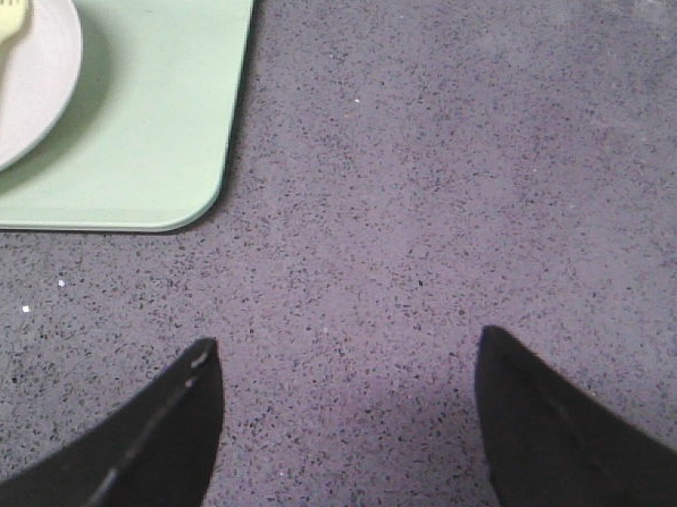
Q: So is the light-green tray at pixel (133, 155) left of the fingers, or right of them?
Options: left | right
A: left
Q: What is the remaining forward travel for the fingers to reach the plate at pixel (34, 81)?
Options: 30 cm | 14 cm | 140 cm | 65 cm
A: 30 cm
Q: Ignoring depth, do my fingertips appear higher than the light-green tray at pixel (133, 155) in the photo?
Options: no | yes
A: no
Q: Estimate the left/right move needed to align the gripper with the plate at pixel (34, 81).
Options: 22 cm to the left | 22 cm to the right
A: 22 cm to the left
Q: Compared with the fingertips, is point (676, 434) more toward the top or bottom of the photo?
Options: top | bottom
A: bottom
